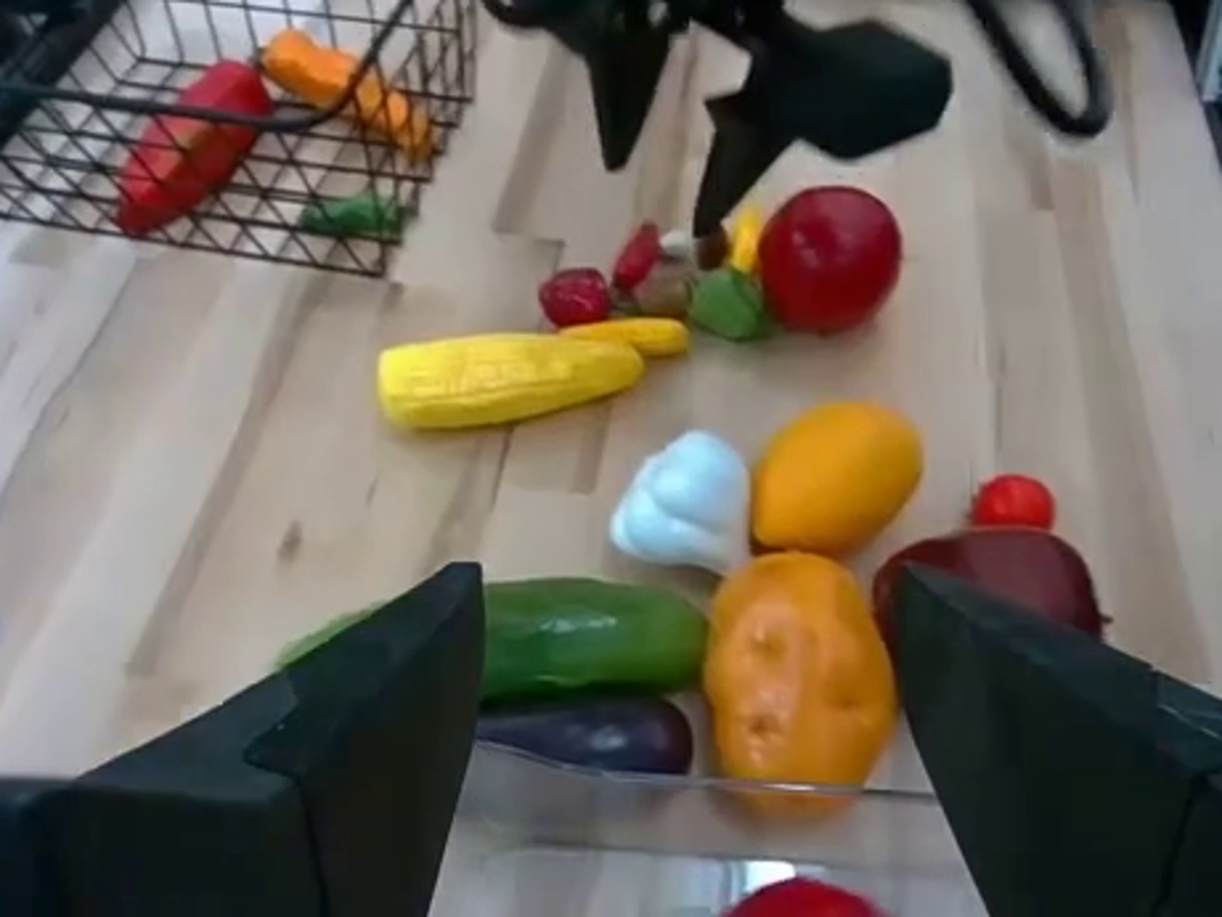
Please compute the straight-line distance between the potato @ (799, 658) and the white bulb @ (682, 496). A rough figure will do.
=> 3 inches
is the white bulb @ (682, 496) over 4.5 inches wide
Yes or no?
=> no
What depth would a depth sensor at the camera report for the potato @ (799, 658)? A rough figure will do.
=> 11 inches
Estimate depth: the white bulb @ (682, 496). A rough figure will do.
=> 13 inches
